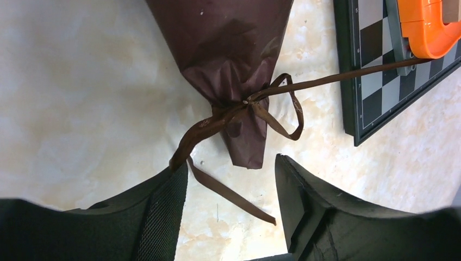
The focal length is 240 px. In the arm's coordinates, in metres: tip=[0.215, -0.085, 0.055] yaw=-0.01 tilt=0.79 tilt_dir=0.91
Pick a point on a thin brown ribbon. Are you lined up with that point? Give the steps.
Thin brown ribbon: at (226, 115)
Spot straight below the gripper: (205, 142)
Gap right in the picture: about -0.003 m
Gap up in the picture: about 0.028 m
Picture right, in the arm's axes = (cos(yaw), sin(yaw)) = (cos(-0.01), sin(-0.01)) = (1.000, -0.010)
Picture up, in the arm's axes = (-sin(yaw), cos(yaw)) = (0.010, 1.000)
Move = gap right * picture right + gap up * picture up = -0.003 * (1.000, -0.010) + 0.028 * (0.010, 1.000) = (-0.003, 0.028) m
Goal = tip + move = (0.215, -0.085) + (-0.003, 0.028) = (0.212, -0.057) m
Distance to move = sqrt((-0.003)^2 + 0.028^2) = 0.028 m
Lined up (within 0.02 m)? 0.028 >= 0.02, so no
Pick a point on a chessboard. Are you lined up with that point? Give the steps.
Chessboard: at (378, 94)
Spot straight below the gripper: (205, 142)
Gap right in the picture: about 0.199 m
Gap up in the picture: about 0.029 m
Picture right, in the arm's axes = (cos(yaw), sin(yaw)) = (cos(-0.01), sin(-0.01)) = (1.000, -0.010)
Picture up, in the arm's axes = (-sin(yaw), cos(yaw)) = (0.010, 1.000)
Move = gap right * picture right + gap up * picture up = 0.199 * (1.000, -0.010) + 0.029 * (0.010, 1.000) = (0.199, 0.027) m
Goal = tip + move = (0.215, -0.085) + (0.199, 0.027) = (0.414, -0.058) m
Distance to move = sqrt(0.199^2 + 0.027^2) = 0.201 m
Lined up (within 0.02 m)? 0.201 >= 0.02, so no
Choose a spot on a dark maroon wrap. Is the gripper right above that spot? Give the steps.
Dark maroon wrap: at (223, 33)
Spot straight below the gripper: (205, 142)
Gap right in the picture: about -0.010 m, after correcting for the viewing angle (in raw pixels, the point is right of the landing spot)
Gap up in the picture: about 0.074 m
Picture right, in the arm's axes = (cos(yaw), sin(yaw)) = (cos(-0.01), sin(-0.01)) = (1.000, -0.010)
Picture up, in the arm's axes = (-sin(yaw), cos(yaw)) = (0.010, 1.000)
Move = gap right * picture right + gap up * picture up = -0.010 * (1.000, -0.010) + 0.074 * (0.010, 1.000) = (-0.009, 0.074) m
Goal = tip + move = (0.215, -0.085) + (-0.009, 0.074) = (0.206, -0.011) m
Distance to move = sqrt((-0.009)^2 + 0.074^2) = 0.075 m
Lined up (within 0.02 m)? 0.075 >= 0.02, so no
